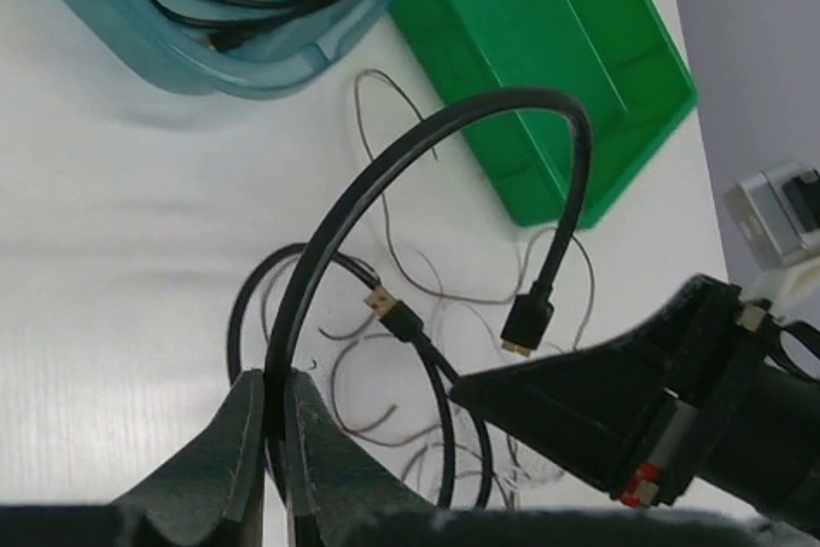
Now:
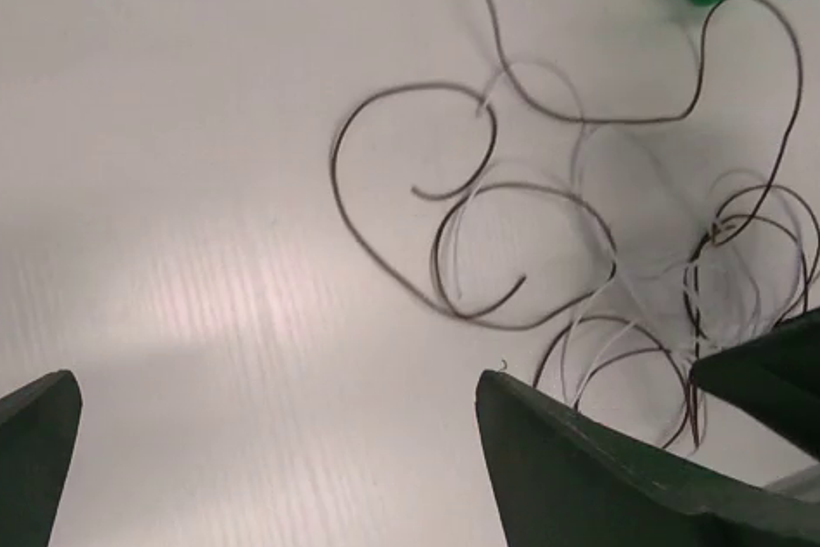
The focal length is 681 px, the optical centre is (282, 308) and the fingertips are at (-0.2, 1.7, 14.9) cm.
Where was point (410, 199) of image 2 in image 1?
[317, 336]
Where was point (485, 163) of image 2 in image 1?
[371, 317]
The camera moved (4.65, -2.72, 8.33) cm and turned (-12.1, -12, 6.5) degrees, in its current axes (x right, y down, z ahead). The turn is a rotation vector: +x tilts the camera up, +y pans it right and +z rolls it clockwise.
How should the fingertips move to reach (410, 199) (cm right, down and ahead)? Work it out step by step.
In image 1: (317, 336)
Lens distortion: small
Corrected for the turn = (317, 336) rotated by (12.1, 12, -6.5) degrees = (460, 176)
Shift in x = 460 - 410 = 50 px
Pixels from centre = 460 - 282 = 178 px
Depth = (focal length * move right - pixels from centre * move ahead) / shift = (681 * 4.65 - 178 * 8.33) / 50 = (3166.65 - 1482.74) / 50 = 1683.91 / 50 = 33.7 cm
Right of the camera = (x - centre x) * depth / focal length = (410 - 282) * 33.7 / 681 = 6.3 cm
Down from the camera = (y - centre y) * depth / focal length = (199 - 308) * 33.7 / 681 = -5.4 cm
Offset = (right, down, depth) - fingertips = (6.3, -5.4, 33.7) - (-0.2, 1.7, 14.9) = (6.5, -7.1, 18.8) cm
Would the fingertips close on that exact spot? no
